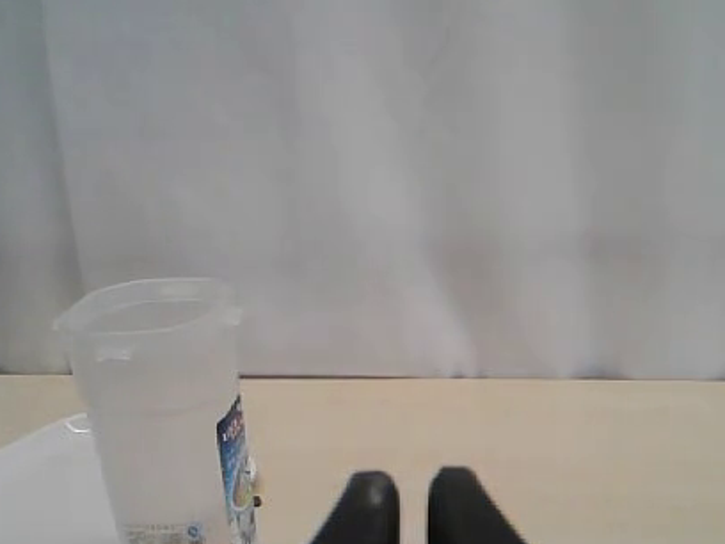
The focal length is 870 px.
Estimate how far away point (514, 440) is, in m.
0.611
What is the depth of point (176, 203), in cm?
70.1
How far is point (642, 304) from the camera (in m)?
0.671
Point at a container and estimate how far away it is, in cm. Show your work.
Pixel: (150, 342)
Endpoints: (104, 472), (244, 431)
Size in pixels = √((244 - 104)² + (472 - 431)²) = 146 px
Real size ≈ 6.8 cm
Distance = focal length × real size / size in pixels = 870 × 6.8 / 146 = 40.5 cm
